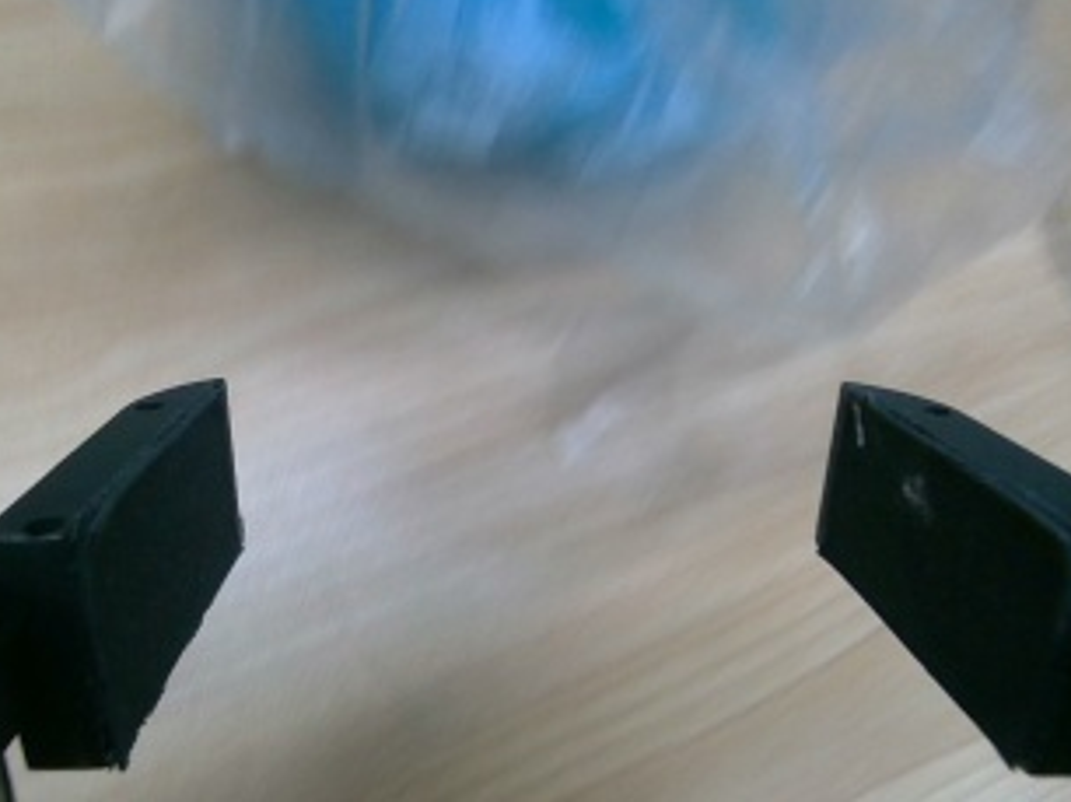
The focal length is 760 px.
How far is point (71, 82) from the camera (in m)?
0.22
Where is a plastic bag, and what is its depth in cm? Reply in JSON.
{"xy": [747, 127], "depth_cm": 21.9}
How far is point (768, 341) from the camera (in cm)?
18.0
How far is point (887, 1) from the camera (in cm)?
25.7
